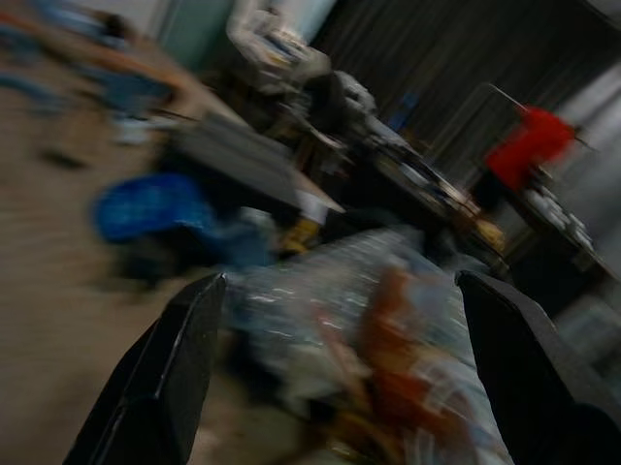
far object pixel [121, 139] vs pixel [479, 297]: pixel [121, 139]
pixel [188, 376] observed depth (inches): 3.1
pixel [594, 381] camera depth (inches): 2.6
farther from viewpoint pixel [76, 150] vs pixel [168, 365]: pixel [76, 150]
sensor-to-pixel [147, 339] distance (inches): 3.1
Euclidean distance pixel [121, 139] to pixel [594, 381] (inches): 15.5
